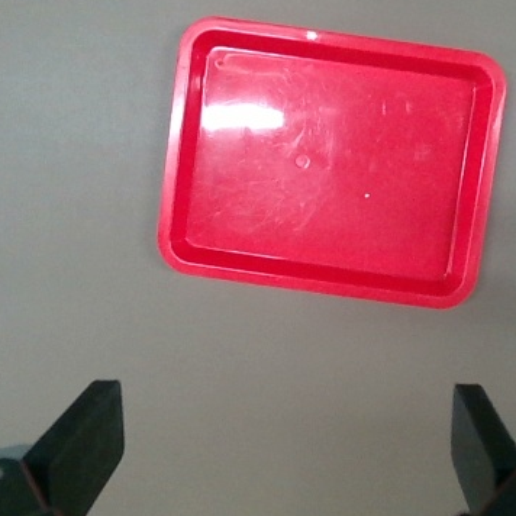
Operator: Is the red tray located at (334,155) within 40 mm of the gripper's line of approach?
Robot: nope
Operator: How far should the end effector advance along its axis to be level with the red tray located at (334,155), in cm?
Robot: 44.1 cm
